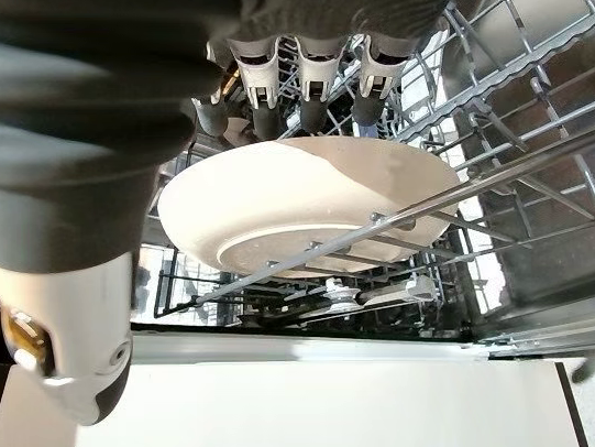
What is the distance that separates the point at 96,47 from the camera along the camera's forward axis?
0.044m

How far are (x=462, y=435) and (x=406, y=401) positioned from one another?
0.067m

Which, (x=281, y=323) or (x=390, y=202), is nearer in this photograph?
(x=390, y=202)

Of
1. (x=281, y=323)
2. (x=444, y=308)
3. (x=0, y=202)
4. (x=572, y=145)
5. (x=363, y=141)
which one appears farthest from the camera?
(x=444, y=308)

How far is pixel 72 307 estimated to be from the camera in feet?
0.198

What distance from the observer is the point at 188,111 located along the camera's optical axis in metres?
0.064

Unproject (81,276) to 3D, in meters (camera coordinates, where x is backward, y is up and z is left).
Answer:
(-0.058, -0.009, 0.038)

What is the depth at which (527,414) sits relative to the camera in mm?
362

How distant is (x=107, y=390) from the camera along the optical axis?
7.9 cm

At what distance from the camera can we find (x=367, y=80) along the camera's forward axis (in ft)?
0.484

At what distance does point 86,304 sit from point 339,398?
0.231m

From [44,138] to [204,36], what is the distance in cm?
2.9

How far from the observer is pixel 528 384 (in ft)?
1.247

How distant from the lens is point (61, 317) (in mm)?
60

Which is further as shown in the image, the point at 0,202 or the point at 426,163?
the point at 426,163

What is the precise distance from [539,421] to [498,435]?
7.0 centimetres

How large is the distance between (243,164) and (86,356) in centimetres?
10.1

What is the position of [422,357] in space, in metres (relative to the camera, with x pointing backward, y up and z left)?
(-0.370, -0.137, -0.128)

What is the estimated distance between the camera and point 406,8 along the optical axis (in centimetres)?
7.9

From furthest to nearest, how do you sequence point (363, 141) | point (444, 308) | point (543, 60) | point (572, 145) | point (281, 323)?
point (444, 308) > point (281, 323) > point (543, 60) > point (363, 141) > point (572, 145)

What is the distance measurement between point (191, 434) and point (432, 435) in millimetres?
202

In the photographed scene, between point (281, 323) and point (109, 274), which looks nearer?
point (109, 274)

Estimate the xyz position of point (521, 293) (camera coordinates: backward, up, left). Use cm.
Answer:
(-38.4, -7.3, -23.1)
